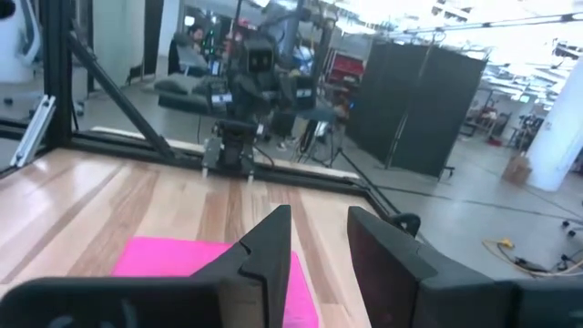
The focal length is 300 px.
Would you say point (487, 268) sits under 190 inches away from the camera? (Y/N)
Y

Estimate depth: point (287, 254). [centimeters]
8.9 centimeters

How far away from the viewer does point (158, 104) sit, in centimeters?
108.7 centimeters

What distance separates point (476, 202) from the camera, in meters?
3.717 meters

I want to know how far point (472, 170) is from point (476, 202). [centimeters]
146.8 centimeters

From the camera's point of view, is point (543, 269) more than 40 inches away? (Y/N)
Y

